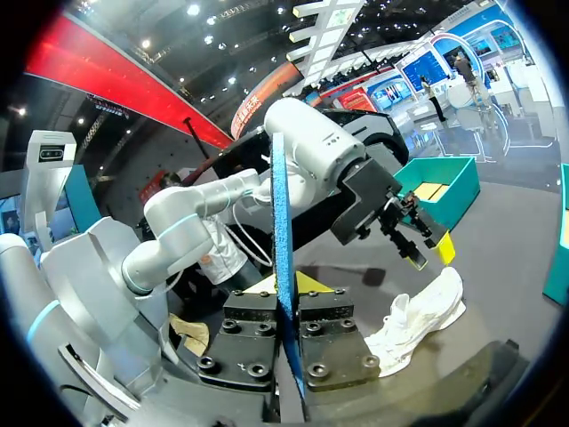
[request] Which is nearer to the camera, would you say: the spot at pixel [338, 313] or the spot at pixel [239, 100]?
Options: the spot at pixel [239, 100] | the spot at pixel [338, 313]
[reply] the spot at pixel [338, 313]
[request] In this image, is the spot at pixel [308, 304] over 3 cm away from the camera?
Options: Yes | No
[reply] Yes
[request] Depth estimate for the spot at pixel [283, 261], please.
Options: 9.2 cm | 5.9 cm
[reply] 9.2 cm
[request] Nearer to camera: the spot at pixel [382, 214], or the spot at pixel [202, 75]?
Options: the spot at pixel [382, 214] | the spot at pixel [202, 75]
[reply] the spot at pixel [382, 214]
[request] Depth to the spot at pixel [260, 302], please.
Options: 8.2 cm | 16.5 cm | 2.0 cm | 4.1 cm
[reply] 8.2 cm
